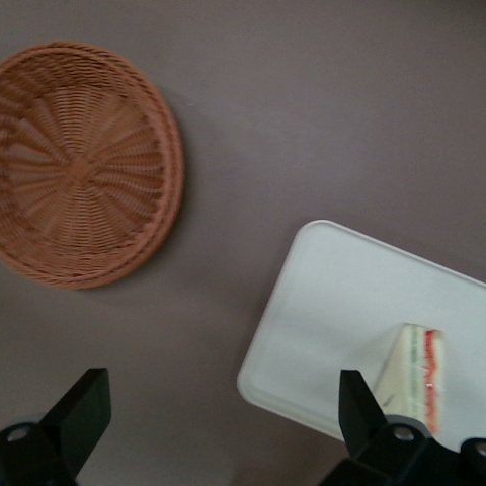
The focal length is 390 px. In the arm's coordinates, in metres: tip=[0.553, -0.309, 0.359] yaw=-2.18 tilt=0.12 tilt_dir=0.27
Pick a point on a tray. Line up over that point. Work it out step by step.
Tray: at (335, 305)
Going straight down, the gripper lands at: (272, 264)
Offset right in the picture ≈ 0.082 m
Offset up in the picture ≈ -0.053 m
Picture right, in the arm's axes = (cos(yaw), sin(yaw)) = (cos(-2.18), sin(-2.18)) = (-0.572, -0.820)
Picture up, in the arm's axes = (-sin(yaw), cos(yaw)) = (0.820, -0.572)
Move = offset right * picture right + offset up * picture up = 0.082 * (-0.572, -0.820) + (-0.053) * (0.820, -0.572) = (-0.090, -0.037) m
New position = tip + move = (0.553, -0.309) + (-0.090, -0.037) = (0.463, -0.346) m
Distance to move = sqrt((-0.090)^2 + (-0.037)^2) = 0.097 m
Lined up before moving (within 0.02 m)? 0.097 >= 0.02, so no
